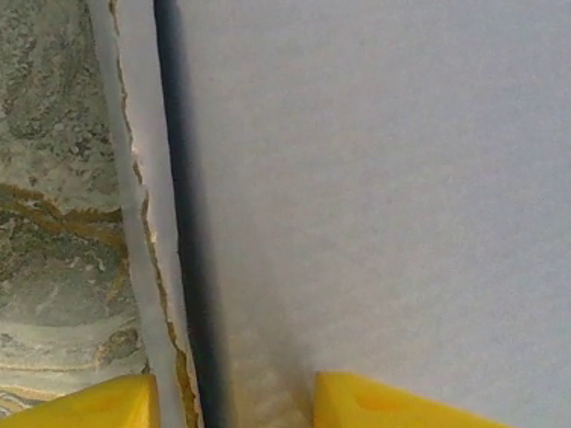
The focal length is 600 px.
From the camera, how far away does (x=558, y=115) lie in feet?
0.453

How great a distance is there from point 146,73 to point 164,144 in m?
0.012

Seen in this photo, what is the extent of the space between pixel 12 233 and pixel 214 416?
0.157 feet

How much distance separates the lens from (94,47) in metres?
0.098

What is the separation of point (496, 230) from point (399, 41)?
0.163ft

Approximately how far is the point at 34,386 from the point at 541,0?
0.130 meters

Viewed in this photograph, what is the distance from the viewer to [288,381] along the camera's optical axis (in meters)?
0.106

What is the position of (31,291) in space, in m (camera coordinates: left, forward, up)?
(0.047, 0.107, -0.014)

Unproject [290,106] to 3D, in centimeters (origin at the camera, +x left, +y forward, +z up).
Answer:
(-0.1, 9.7, 1.8)

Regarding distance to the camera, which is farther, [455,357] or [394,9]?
[455,357]

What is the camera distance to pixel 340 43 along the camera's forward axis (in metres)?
0.101

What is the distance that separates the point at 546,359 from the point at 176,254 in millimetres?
102

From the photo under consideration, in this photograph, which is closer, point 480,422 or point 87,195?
point 480,422

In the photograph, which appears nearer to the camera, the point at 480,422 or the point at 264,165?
the point at 480,422

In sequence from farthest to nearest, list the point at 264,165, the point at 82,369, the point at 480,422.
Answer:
the point at 82,369 → the point at 264,165 → the point at 480,422

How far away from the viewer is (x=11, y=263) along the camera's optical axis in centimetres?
10.3

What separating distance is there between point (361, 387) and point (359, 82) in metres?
0.051

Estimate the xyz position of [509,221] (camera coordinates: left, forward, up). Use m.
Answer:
(-0.049, 0.136, -0.001)

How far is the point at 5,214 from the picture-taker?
0.100 metres

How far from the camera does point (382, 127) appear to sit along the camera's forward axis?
109mm

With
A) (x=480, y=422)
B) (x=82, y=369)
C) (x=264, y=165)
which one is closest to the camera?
(x=480, y=422)

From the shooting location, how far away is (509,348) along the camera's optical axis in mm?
144

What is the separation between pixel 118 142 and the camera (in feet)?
0.328
